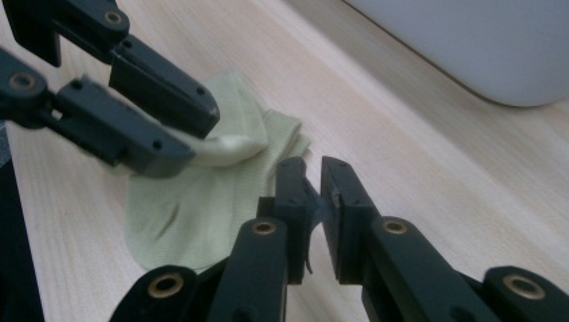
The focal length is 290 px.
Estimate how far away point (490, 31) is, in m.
0.123
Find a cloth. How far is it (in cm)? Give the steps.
Pixel: (188, 209)
Edges: (143, 264), (260, 105)
Apparent span = sqrt((260 - 143)**2 + (264 - 105)**2) = 197 px
True span ~ 10.1 cm
Distance from the camera = focal length * true span / apparent span = 290 * 10.1 / 197 = 14.9 cm
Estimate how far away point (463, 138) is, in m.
0.148
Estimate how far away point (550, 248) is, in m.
0.121
